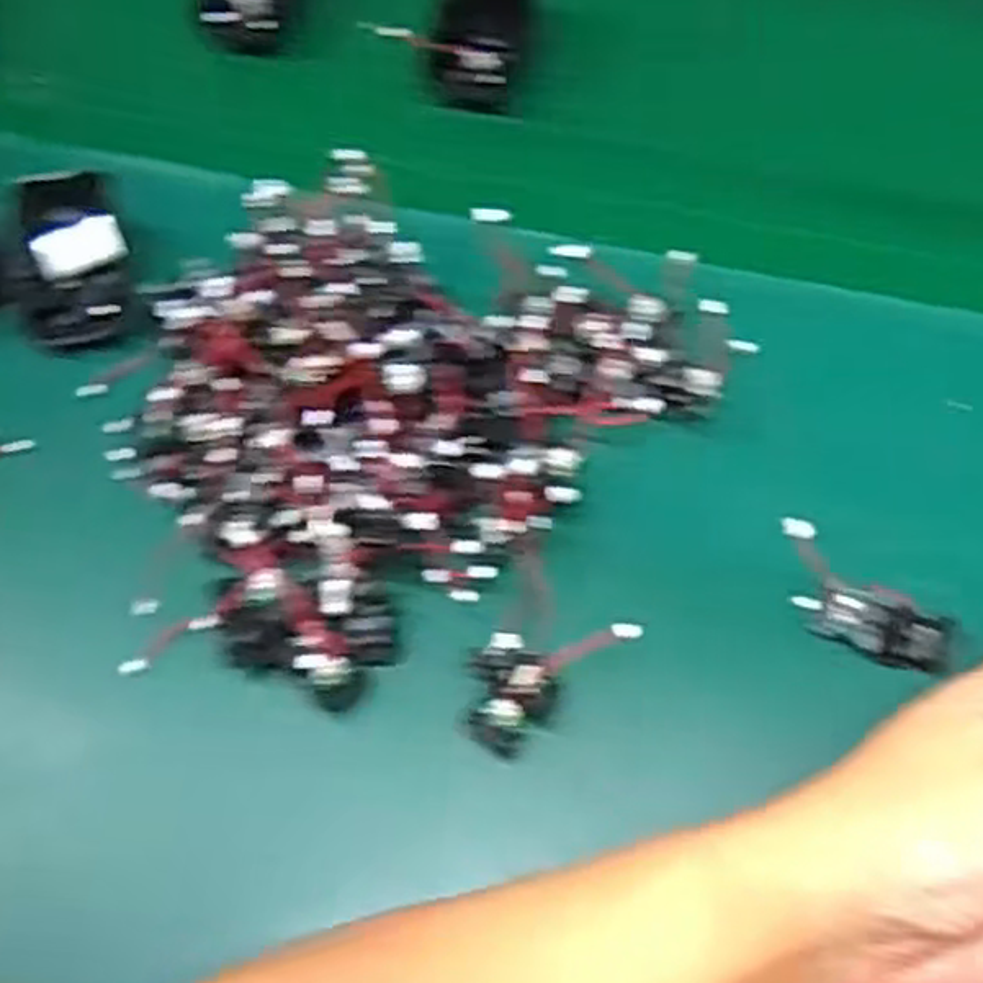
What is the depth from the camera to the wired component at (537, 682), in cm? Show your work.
Opposite edges: (493, 754), (632, 623)
Physical size parallel to the image plane ≈ 6.5 cm
Size in pixels = √((632 − 493)² + (754 − 623)²) = 191 px
Focal length ≈ 1160 px
Depth = focal length × physical size ÷ size in pixels = 1160 × 6.5 ÷ 191 = 39.5 cm
